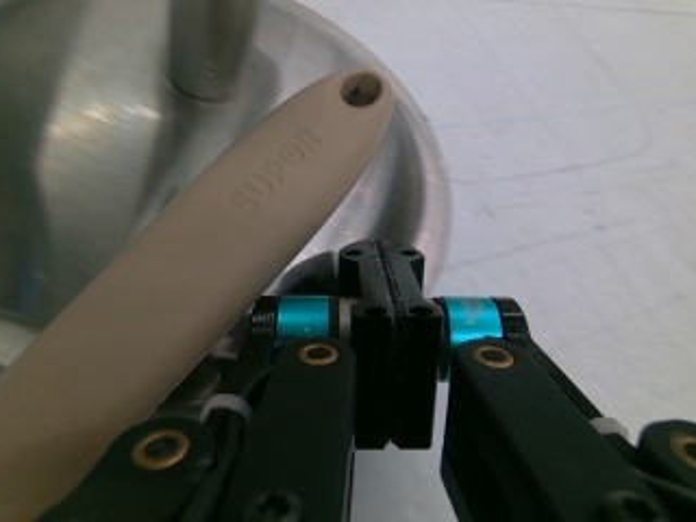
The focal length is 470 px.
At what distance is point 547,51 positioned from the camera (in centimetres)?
22.1

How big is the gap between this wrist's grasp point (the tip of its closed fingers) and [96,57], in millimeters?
92

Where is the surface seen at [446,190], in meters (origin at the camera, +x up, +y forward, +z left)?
(0.022, 0.149, -0.031)

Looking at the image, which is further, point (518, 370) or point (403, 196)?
point (403, 196)

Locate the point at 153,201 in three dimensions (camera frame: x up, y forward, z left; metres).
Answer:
(0.013, 0.104, 0.044)

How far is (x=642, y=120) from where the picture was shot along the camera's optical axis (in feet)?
0.715

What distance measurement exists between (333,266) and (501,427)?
2.19 inches

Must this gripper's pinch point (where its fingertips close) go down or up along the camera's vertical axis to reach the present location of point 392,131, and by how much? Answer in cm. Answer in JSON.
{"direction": "up", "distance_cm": 4.7}

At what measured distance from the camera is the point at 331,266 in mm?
104

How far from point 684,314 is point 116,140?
0.179 metres

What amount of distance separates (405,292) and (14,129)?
0.093 m

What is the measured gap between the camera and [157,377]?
6.8 cm

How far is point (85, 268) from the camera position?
0.307 feet

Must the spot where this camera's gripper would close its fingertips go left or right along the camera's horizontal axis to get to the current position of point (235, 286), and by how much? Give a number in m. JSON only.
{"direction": "left", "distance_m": 0.023}

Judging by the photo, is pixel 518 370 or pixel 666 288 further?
pixel 666 288

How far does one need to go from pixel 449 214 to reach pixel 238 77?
2.82 inches

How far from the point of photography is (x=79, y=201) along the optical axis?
99 mm

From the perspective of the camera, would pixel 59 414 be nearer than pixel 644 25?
Yes

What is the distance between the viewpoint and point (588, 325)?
5.58 inches

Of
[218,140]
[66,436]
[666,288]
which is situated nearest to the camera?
[66,436]

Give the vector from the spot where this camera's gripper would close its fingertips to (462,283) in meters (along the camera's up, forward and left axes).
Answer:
(0.001, 0.019, -0.026)

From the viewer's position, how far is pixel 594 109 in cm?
20.8

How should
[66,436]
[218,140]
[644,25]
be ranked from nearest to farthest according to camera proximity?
[66,436] → [218,140] → [644,25]

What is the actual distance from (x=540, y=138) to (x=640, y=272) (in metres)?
0.061

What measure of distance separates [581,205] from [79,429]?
166mm

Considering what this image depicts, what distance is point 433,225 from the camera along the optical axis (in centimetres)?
13.7

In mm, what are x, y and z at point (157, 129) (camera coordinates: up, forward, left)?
(32, 113, 46)
